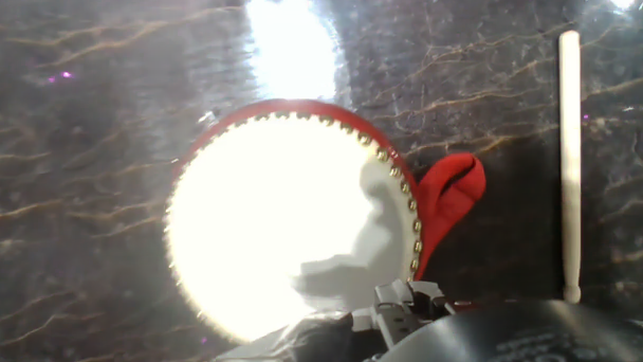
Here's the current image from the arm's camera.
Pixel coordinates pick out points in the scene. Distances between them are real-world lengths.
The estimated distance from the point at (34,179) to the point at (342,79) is 273 mm.
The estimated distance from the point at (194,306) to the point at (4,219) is 221 mm.
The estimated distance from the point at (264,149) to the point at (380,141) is 74 mm.
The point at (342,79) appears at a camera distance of 393 mm.
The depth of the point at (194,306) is 311 mm.
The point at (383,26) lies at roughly 385 mm from the camera.
